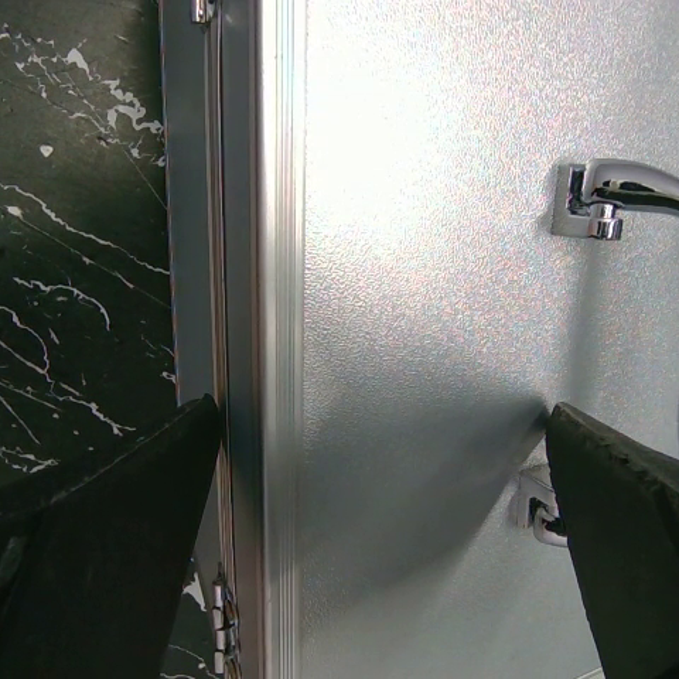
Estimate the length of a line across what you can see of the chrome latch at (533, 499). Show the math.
Real size ≈ 2.0 cm
Endpoints: (525, 470), (545, 543)
Size in the image = sqrt((545 - 525)^2 + (543 - 470)^2) = 76 px
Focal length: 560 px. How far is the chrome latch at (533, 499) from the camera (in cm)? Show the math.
Distance = focal length * real size / size in the image = 560 * 2.0 / 76 = 14.7 cm
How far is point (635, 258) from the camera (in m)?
0.155
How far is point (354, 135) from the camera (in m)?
0.109
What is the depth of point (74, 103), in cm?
21.5
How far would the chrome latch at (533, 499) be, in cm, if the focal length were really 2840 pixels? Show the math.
Distance = focal length * real size / size in the image = 2840 * 2.0 / 76 = 74.7 cm
